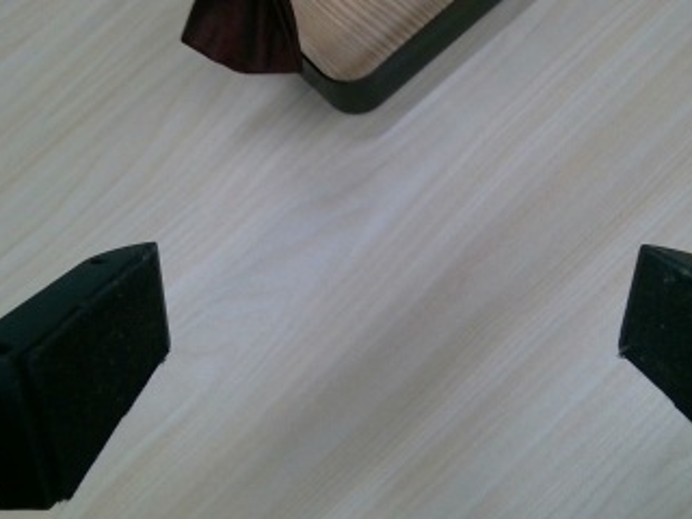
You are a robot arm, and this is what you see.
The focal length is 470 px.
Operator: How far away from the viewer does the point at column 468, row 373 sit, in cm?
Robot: About 21.1 cm
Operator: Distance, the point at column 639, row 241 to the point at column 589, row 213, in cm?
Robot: About 2.5 cm
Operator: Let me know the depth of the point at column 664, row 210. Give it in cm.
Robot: About 21.4 cm
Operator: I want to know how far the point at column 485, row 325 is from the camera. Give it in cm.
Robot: About 21.5 cm
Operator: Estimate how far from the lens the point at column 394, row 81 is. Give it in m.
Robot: About 0.242 m
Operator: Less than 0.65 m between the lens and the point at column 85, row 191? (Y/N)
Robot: Y
